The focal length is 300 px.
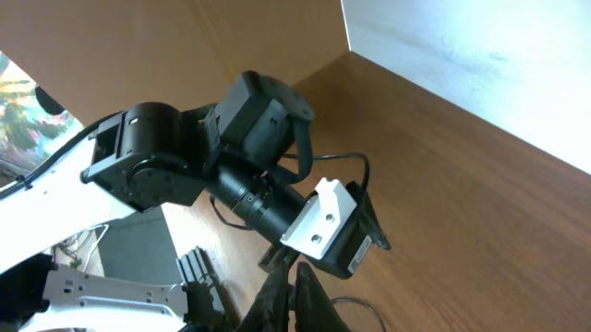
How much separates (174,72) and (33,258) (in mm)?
557

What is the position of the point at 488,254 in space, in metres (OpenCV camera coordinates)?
(0.364, 0.166, 0.551)

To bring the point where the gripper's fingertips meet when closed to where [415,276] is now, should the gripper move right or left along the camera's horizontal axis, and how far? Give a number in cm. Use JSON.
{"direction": "right", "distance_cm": 23.1}

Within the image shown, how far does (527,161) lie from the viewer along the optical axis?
2.100 feet

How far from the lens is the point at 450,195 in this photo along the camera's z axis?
25.27 inches

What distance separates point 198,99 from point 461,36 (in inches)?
26.81

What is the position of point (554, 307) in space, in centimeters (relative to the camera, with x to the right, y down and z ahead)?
(42.1, 23.0, 47.9)

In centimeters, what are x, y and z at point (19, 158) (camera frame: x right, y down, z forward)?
(-201.7, -5.0, 219.3)

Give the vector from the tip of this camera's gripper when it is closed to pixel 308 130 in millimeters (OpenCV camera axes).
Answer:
(14, -64, 163)

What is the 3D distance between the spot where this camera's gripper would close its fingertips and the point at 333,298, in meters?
0.538

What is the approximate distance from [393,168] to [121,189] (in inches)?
24.37

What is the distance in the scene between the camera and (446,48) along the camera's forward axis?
713 mm

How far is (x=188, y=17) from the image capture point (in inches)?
28.51

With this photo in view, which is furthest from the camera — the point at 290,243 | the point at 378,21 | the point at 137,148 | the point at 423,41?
the point at 378,21

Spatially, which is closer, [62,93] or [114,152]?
[114,152]

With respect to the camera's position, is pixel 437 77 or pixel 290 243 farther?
pixel 437 77

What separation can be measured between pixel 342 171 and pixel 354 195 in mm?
488

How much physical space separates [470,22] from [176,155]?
0.671 metres

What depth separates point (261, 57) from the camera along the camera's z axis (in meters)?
0.910

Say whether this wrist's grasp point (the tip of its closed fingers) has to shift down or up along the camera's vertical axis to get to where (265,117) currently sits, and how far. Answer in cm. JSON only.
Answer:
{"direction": "up", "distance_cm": 7.3}

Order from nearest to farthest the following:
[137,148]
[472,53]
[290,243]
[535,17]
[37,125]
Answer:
1. [137,148]
2. [290,243]
3. [535,17]
4. [472,53]
5. [37,125]

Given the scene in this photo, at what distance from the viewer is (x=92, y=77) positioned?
0.677 m

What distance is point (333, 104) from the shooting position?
3.043 feet

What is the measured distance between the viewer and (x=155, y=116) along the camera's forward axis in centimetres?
25.5

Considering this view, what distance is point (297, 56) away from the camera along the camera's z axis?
0.978 meters

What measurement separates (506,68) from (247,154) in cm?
62.8

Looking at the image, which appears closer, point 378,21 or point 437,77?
point 437,77
